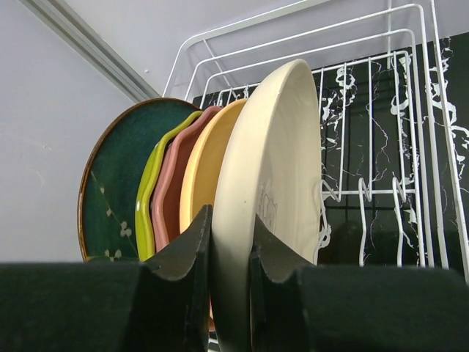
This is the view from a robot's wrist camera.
Which way should the wrist camera pan, right or left, to bring the rack at (412, 190) to the middle of the image? right
A crop window starts centred on the image; to bring it closer to the rack at (412, 190), should it slide left or right? right
Should the operator aim the camera further right or left to frame the dark green plate at (119, 155) in the middle? left
